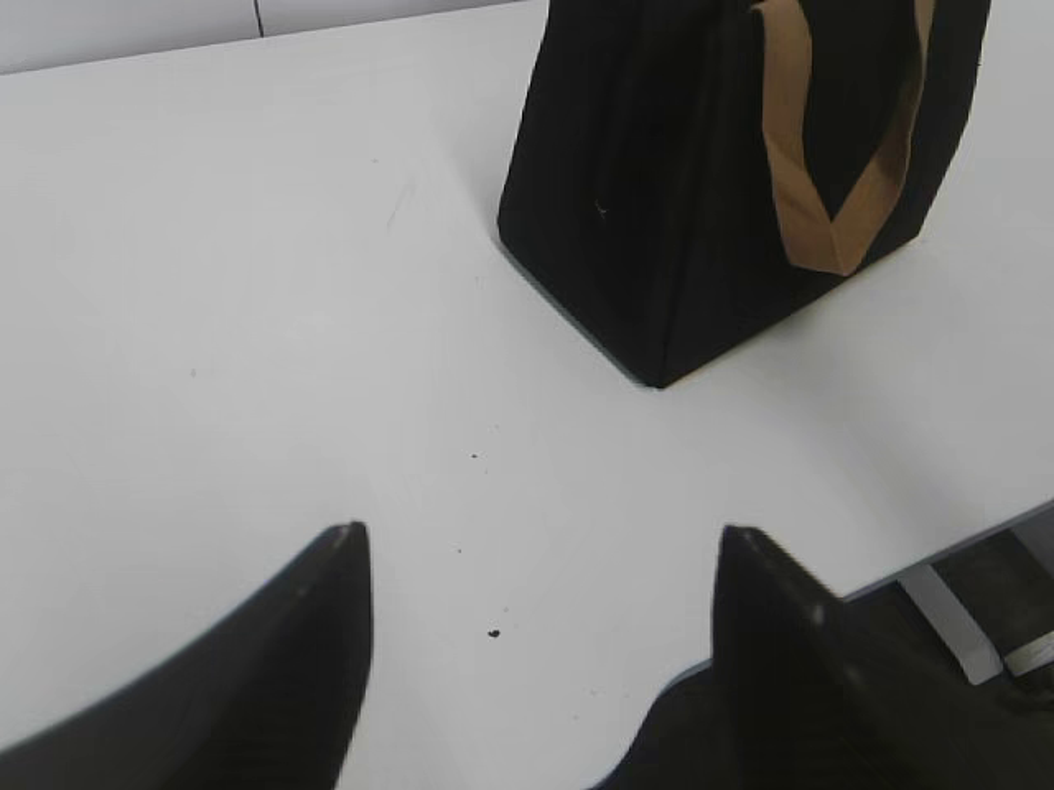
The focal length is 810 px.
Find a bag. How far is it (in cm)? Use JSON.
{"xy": [692, 183], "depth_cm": 37.0}
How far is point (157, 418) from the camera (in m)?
0.411
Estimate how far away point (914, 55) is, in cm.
38.7
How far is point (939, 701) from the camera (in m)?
0.075
